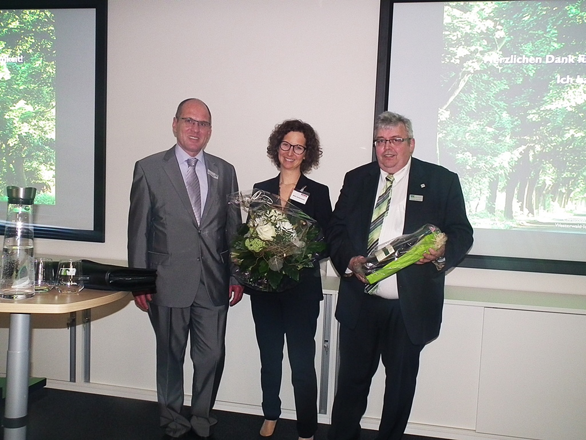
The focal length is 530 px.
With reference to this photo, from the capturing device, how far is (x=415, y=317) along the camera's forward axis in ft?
9.07

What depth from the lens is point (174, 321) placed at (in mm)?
3068

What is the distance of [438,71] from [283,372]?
2249 mm

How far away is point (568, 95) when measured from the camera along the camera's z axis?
11.1 feet

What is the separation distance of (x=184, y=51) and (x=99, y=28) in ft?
2.22

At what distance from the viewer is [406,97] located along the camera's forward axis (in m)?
3.59

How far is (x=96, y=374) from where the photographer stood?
3836mm

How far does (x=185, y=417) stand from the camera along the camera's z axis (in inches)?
130

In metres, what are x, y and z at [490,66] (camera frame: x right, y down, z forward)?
(1.30, -1.01, 3.48)

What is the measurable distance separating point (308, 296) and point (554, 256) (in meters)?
1.73

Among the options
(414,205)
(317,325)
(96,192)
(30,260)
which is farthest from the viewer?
(96,192)

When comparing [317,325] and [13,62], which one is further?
[13,62]

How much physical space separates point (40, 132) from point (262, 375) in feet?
8.58

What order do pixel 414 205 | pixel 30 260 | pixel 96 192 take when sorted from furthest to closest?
pixel 96 192 > pixel 414 205 > pixel 30 260

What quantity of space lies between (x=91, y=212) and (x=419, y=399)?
276 cm

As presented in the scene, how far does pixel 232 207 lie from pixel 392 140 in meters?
1.00

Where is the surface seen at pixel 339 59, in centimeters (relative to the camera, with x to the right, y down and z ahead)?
(32, -112, 369)

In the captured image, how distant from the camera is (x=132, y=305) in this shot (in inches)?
146

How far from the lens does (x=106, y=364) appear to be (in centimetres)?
381

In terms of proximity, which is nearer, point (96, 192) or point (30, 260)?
point (30, 260)

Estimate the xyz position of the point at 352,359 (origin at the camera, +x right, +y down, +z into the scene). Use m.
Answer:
(0.33, 0.77, 2.92)

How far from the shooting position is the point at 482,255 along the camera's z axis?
3.58 meters

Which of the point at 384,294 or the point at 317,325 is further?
the point at 317,325
